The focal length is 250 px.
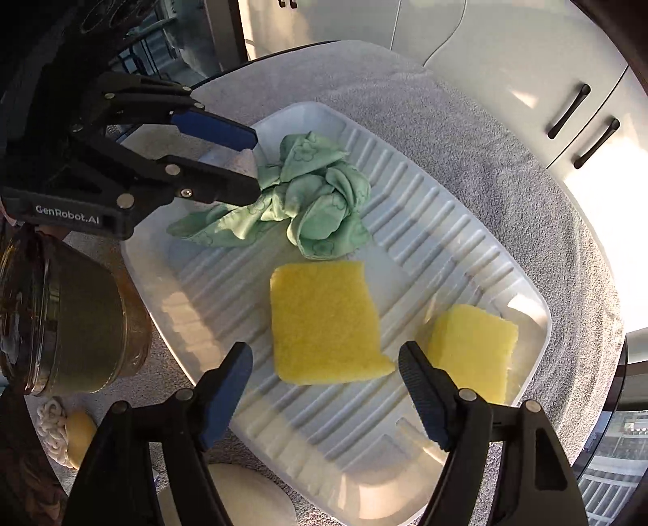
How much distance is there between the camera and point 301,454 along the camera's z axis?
0.11m

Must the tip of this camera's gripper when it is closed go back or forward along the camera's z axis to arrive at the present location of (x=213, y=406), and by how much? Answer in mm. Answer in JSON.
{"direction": "back", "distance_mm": 60}

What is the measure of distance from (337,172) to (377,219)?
5.2 cm

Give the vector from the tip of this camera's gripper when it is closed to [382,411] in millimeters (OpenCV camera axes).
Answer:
(33, 41, 1)

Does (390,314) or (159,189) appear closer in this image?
(159,189)

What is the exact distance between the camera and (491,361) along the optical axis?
11.6 centimetres

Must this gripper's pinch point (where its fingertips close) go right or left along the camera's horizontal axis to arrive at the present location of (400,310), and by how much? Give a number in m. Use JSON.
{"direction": "right", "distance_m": 0.046}

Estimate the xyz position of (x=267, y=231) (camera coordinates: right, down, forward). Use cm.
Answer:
(-3.8, -3.3, 16.1)

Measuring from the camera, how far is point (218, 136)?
122 mm

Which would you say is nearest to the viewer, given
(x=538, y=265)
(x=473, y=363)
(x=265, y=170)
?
(x=473, y=363)

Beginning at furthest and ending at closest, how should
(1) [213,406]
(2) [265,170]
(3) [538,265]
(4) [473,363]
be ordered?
(3) [538,265], (2) [265,170], (4) [473,363], (1) [213,406]

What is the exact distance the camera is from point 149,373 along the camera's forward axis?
5.24 inches

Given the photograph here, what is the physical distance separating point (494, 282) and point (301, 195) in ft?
0.48

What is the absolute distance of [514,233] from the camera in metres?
0.17

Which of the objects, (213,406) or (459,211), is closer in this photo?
(213,406)

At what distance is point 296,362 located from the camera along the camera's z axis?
0.341 feet

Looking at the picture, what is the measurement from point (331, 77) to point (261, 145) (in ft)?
0.56

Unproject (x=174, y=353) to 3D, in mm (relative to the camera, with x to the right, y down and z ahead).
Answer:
(-79, 38, 109)

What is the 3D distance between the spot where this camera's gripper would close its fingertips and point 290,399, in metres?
0.04

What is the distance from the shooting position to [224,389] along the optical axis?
3.09 inches

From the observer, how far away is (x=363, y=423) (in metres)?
0.13

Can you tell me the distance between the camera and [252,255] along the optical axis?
157 millimetres

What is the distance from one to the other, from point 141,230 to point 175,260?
0.113 feet

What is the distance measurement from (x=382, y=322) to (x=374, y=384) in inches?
1.50

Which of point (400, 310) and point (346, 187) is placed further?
point (400, 310)

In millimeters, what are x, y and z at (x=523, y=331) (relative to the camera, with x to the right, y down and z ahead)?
(152, 39, 142)

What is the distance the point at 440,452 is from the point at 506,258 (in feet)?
0.45
